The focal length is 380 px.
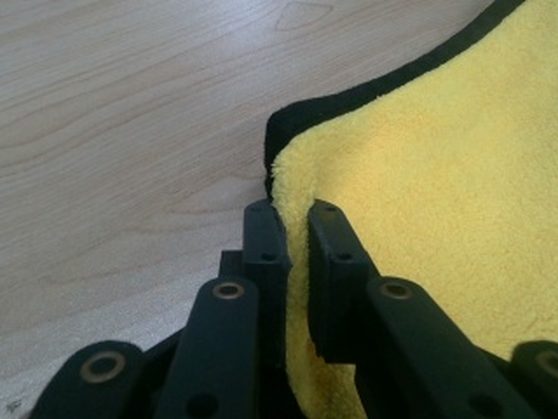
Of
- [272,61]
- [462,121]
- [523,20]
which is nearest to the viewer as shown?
[462,121]

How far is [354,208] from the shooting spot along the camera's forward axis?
4.06 inches

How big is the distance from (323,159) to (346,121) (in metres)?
0.02

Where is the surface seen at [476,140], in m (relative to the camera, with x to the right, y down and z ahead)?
(0.063, -0.022, 0.125)

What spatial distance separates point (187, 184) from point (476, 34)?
0.454ft

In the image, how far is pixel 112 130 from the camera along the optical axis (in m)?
0.12

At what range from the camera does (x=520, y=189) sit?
116 mm

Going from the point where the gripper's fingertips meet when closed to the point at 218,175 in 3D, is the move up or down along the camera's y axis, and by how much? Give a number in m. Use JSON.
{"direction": "up", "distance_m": 0.018}

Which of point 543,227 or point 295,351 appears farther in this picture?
point 543,227

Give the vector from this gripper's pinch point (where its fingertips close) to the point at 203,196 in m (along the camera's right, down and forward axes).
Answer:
(-0.026, -0.011, 0.006)

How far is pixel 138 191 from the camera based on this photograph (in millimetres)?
116

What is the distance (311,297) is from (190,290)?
0.04m

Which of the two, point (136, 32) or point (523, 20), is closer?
point (136, 32)

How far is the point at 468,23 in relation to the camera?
17.6cm

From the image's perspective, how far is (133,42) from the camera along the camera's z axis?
14.4 centimetres

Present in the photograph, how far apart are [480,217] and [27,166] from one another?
137 mm

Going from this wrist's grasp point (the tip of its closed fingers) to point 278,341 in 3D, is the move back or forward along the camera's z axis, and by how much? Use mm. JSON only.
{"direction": "back", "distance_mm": 38}

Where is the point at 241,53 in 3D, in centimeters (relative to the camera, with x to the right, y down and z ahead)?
(-1.5, -6.2, 14.9)

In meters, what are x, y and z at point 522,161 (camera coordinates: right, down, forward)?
(0.075, -0.015, 0.123)

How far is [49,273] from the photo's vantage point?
0.333ft

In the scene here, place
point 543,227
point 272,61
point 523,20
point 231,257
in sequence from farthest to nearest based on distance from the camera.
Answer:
point 523,20, point 272,61, point 543,227, point 231,257

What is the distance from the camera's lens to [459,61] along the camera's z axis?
0.15 m

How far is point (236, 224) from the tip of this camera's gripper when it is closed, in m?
0.01

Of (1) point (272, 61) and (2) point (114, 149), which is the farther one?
(1) point (272, 61)

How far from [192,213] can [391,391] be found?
75 mm

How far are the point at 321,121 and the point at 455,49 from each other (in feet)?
0.27

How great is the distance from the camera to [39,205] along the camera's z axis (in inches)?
4.31
